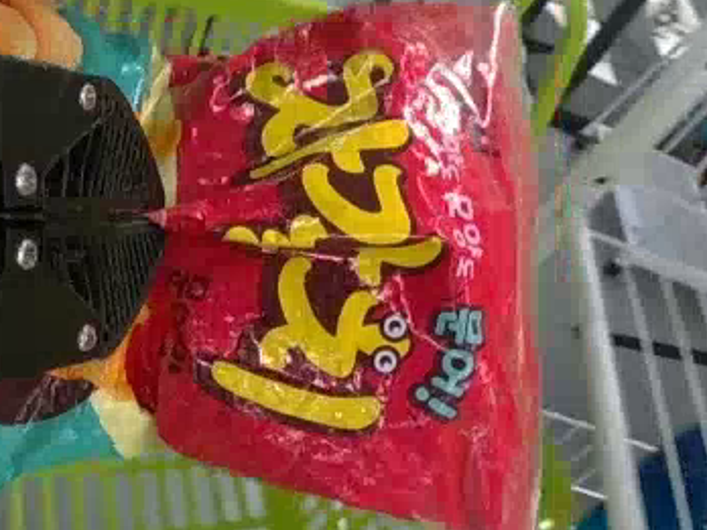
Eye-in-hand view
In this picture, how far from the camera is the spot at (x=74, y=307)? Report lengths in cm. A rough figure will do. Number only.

14

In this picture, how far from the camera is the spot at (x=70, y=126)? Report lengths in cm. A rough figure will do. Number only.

14

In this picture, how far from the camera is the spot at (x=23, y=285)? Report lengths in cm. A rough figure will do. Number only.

13

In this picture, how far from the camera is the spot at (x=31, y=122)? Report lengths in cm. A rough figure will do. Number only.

13

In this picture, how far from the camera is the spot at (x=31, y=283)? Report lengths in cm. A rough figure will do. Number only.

13

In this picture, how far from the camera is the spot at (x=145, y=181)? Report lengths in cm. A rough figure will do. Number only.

17

